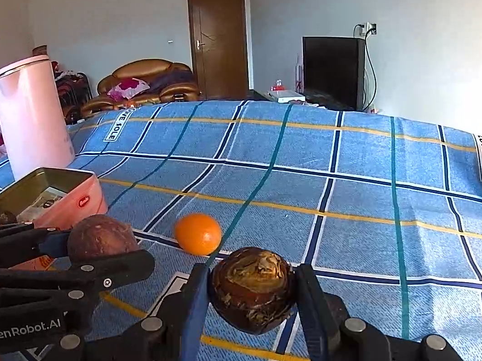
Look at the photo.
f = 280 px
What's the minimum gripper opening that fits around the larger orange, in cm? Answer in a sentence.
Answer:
The estimated width of the larger orange is 4.0 cm.
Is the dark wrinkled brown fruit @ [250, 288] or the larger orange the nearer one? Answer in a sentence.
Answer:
Depth-wise, of the dark wrinkled brown fruit @ [250, 288] and the larger orange, the nearer is the dark wrinkled brown fruit.
